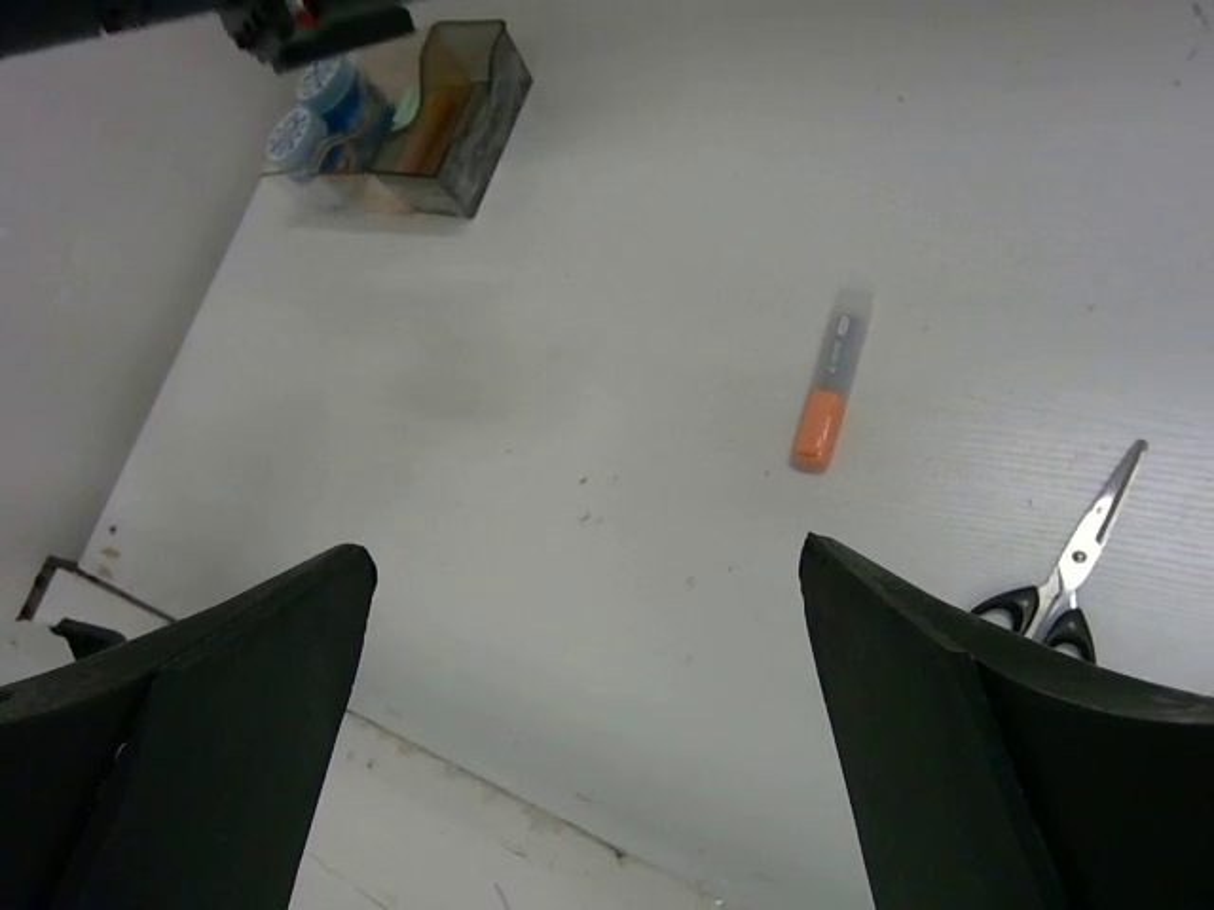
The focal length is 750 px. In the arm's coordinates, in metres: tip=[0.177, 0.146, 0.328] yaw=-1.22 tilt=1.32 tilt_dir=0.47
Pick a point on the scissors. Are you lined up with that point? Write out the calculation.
Scissors: at (1044, 615)
Spot straight below the gripper: (843, 702)
Gap right in the picture ≈ 0.106 m
Gap up in the picture ≈ 0.036 m
Picture right, in the arm's axes = (cos(yaw), sin(yaw)) = (cos(-1.22), sin(-1.22)) = (0.344, -0.939)
Picture up, in the arm's axes = (-sin(yaw), cos(yaw)) = (0.939, 0.344)
Move = gap right × picture right + gap up × picture up = 0.106 × (0.344, -0.939) + 0.036 × (0.939, 0.344) = (0.070, -0.087) m
New position = tip + move = (0.177, 0.146) + (0.070, -0.087) = (0.247, 0.059) m
Distance to move = √(0.070² + (-0.087)²) = 0.112 m
Lined up (within 0.02 m)? 0.112 ≥ 0.02, so no
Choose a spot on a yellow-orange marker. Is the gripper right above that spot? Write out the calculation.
Yellow-orange marker: at (816, 440)
Spot straight below the gripper: (843, 702)
Gap right in the picture ≈ 0.007 m (as if seen from straight overhead; perspective puts the point's pixel left of the landing spot)
Gap up in the picture ≈ 0.147 m
Picture right, in the arm's axes = (cos(yaw), sin(yaw)) = (cos(-1.22), sin(-1.22)) = (0.344, -0.939)
Picture up, in the arm's axes = (-sin(yaw), cos(yaw)) = (0.939, 0.344)
Move = gap right × picture right + gap up × picture up = 0.007 × (0.344, -0.939) + 0.147 × (0.939, 0.344) = (0.140, 0.044) m
New position = tip + move = (0.177, 0.146) + (0.140, 0.044) = (0.317, 0.190) m
Distance to move = √(0.140² + 0.044²) = 0.147 m
Lined up (within 0.02 m)? 0.147 ≥ 0.02, so no
